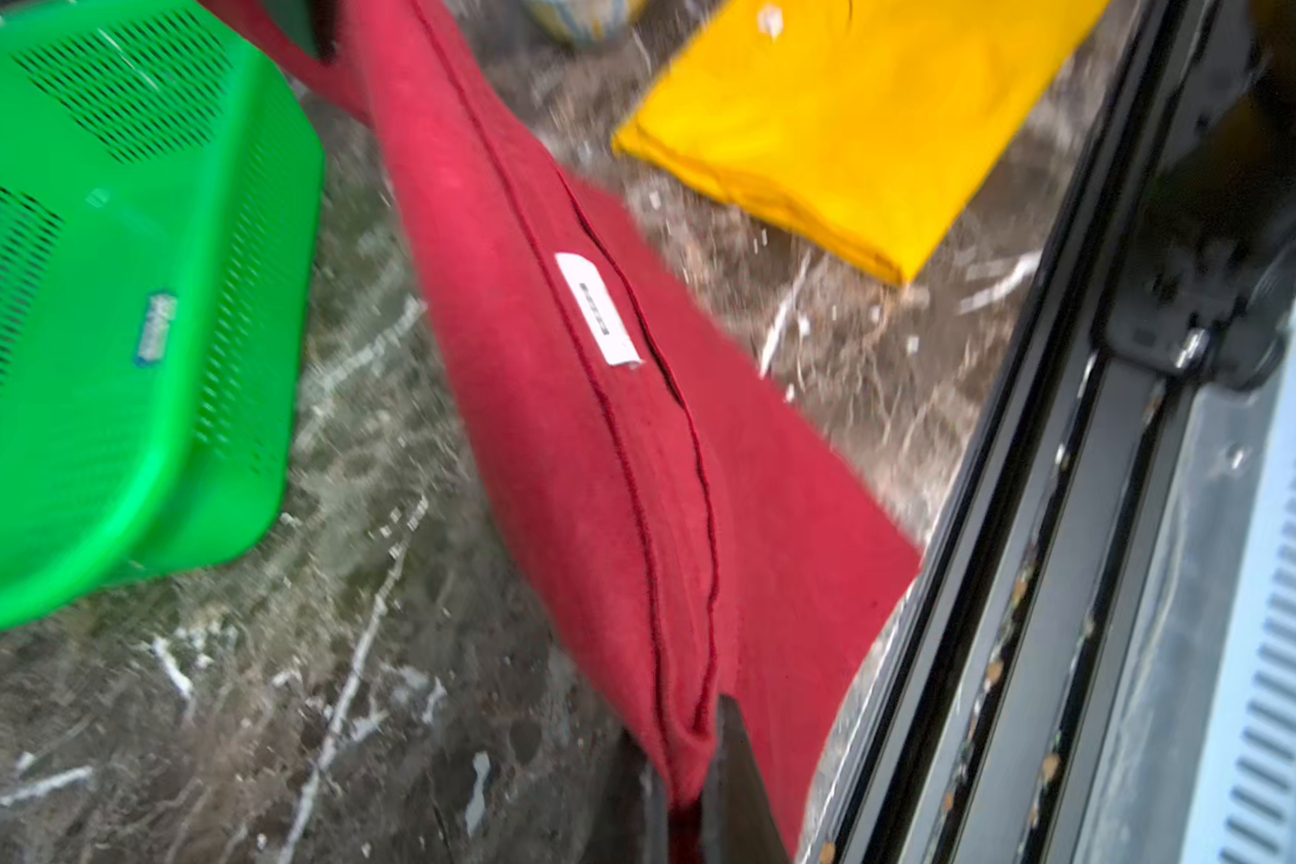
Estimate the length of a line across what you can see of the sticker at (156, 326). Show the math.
Physical size ≈ 5.2 cm
Edge pixels: (148, 365), (165, 292)
Size in pixels = sqrt((165 - 148)^2 + (365 - 292)^2) = 75 px
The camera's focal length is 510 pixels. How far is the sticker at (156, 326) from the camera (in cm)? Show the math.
Distance = focal length * physical size / size in pixels = 510 * 5.2 / 75 = 35.4 cm
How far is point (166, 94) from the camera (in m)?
0.366
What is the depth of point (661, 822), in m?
0.065
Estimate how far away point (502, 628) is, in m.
0.257
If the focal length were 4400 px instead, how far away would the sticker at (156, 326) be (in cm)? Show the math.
Distance = focal length * physical size / size in pixels = 4400 * 5.2 / 75 = 305.1 cm
